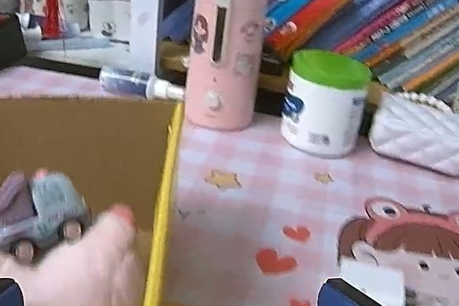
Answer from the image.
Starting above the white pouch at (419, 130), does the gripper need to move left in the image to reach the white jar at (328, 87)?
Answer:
yes
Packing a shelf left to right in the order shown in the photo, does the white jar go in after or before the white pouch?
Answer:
before
